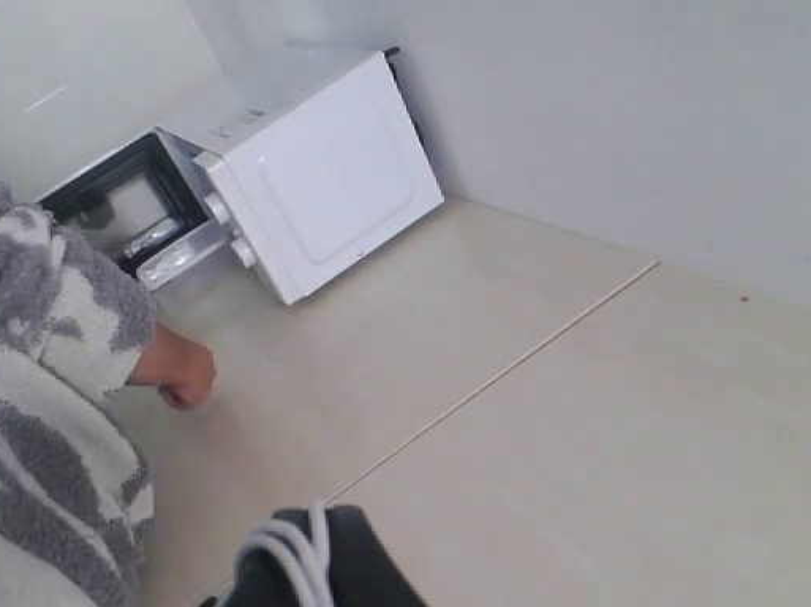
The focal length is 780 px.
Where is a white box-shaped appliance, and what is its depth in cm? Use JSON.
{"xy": [302, 149], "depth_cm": 110.6}
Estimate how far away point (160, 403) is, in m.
1.176
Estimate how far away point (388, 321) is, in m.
1.052
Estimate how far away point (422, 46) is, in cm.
104.7
